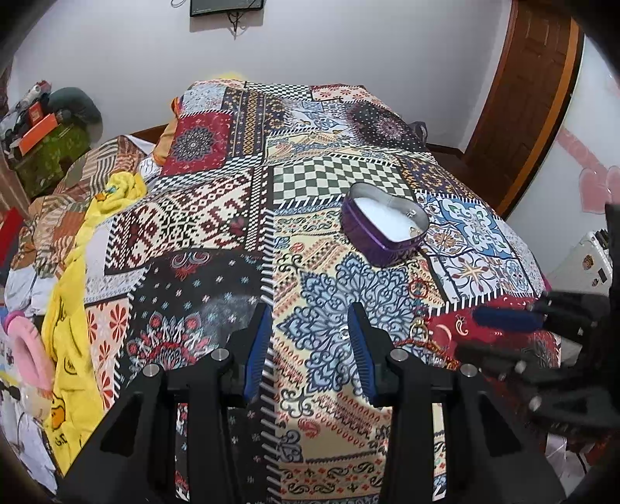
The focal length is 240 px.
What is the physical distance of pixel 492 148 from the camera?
1.40 meters

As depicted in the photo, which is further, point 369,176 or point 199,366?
point 369,176

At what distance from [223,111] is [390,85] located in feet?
4.46

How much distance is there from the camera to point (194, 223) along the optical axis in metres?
0.24

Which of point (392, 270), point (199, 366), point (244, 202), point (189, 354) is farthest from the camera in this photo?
point (244, 202)

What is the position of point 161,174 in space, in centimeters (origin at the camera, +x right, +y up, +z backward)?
(-34.2, 17.3, -44.9)

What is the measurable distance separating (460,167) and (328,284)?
218.0 centimetres

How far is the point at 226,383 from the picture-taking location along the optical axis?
0.211ft

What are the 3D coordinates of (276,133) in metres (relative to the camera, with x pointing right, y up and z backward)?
(-0.085, 0.289, -0.535)

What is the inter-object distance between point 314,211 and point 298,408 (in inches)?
8.32

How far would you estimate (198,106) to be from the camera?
507 millimetres

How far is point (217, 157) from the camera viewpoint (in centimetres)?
49.0

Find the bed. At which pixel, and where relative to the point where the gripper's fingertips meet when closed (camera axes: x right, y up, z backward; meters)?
(217, 217), offset (-0.108, 0.072, -0.131)

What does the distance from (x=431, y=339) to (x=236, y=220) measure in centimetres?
23.8

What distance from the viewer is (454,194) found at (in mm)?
355

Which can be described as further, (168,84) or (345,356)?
(168,84)

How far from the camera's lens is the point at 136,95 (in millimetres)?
915

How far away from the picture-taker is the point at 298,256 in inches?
8.92
